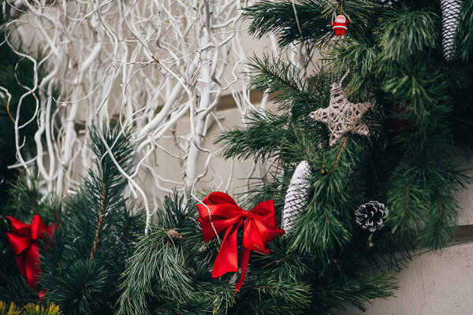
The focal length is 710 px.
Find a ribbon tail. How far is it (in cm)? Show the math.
Position in the image: (227, 253)
Edge pixels: (217, 277), (240, 222)
Span in the image = sqrt((240 - 217)**2 + (277 - 222)**2) = 60 px
Physical span ~ 10.9 cm
Depth = focal length * physical span / span in the image = 710 * 10.9 / 60 = 129.0 cm
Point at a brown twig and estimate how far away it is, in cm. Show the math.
Position in the image: (99, 221)
Edge pixels: (91, 258), (104, 183)
Span in the image = sqrt((104 - 91)**2 + (258 - 183)**2) = 76 px
Physical span ~ 15.7 cm
Depth = focal length * physical span / span in the image = 710 * 15.7 / 76 = 146.7 cm
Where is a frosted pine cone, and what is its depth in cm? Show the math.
Position in the image: (296, 194)
Edge pixels: (286, 231), (306, 161)
Span in the image = sqrt((306 - 286)**2 + (231 - 161)**2) = 73 px
Physical span ~ 12.8 cm
Depth = focal length * physical span / span in the image = 710 * 12.8 / 73 = 124.5 cm
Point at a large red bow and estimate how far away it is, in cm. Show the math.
Position in the image: (232, 222)
Edge pixels: (215, 192), (245, 275)
Span in the image = sqrt((245 - 215)**2 + (275 - 192)**2) = 88 px
Physical span ~ 16.2 cm
Depth = focal length * physical span / span in the image = 710 * 16.2 / 88 = 130.7 cm
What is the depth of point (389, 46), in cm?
113.7
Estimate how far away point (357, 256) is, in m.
1.32
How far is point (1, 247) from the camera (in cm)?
156.7
